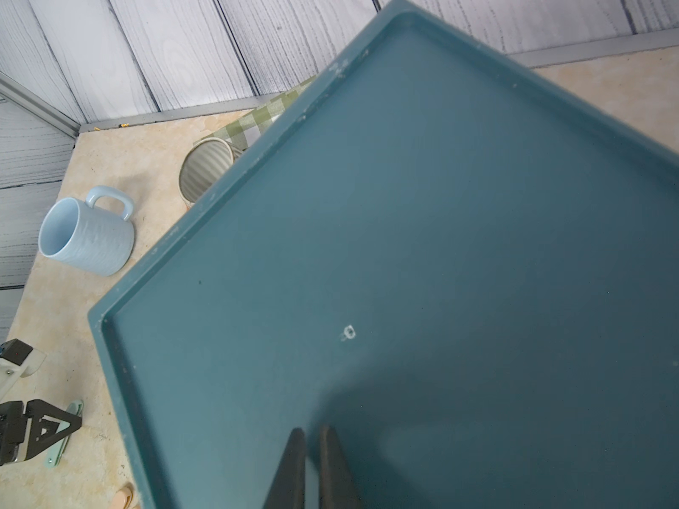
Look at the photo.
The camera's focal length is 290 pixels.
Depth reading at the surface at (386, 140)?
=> 4.9 in.
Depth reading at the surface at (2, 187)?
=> 20.2 in.
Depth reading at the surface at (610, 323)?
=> 3.6 in.
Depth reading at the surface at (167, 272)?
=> 5.0 in.
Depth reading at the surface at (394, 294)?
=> 4.2 in.
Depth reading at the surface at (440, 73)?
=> 5.0 in.
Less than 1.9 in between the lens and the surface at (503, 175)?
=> Nope.
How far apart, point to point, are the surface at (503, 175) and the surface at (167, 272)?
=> Around 5.7 in.
